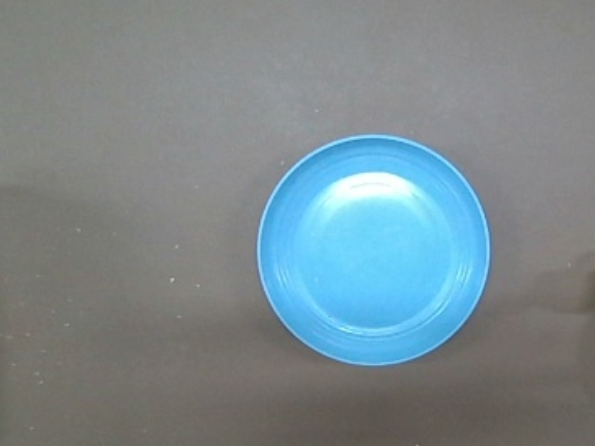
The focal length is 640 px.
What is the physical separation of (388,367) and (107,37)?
374mm

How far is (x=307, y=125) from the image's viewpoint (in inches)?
22.36

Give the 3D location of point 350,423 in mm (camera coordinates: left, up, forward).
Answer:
(-48, -186, 577)

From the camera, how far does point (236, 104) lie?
22.54 inches

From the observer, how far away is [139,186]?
1.913 ft

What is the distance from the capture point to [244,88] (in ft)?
1.874

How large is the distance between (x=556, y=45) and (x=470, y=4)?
0.083m

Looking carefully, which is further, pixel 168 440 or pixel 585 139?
pixel 168 440

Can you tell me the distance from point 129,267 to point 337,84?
0.243 m

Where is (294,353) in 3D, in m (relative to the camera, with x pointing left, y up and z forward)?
(0.002, -0.119, 0.578)

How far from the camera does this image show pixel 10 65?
587 millimetres

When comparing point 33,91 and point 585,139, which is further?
point 33,91

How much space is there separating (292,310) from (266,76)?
0.202 m

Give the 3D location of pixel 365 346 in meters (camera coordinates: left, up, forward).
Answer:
(-0.060, -0.110, 0.558)

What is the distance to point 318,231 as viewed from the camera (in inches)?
22.15

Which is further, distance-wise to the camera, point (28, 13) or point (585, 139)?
point (28, 13)

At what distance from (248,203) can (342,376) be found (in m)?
0.177

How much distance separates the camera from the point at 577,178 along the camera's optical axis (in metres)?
0.549

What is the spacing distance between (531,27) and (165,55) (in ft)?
1.031

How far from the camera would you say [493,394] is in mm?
564

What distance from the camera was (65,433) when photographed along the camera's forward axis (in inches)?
23.61
